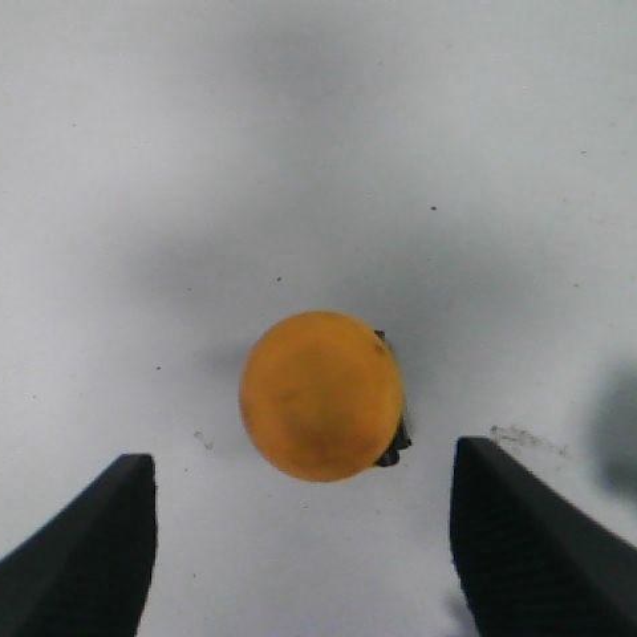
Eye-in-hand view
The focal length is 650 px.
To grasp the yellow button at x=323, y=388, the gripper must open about 1.5 inches.
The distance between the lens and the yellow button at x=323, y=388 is 5.7 inches.
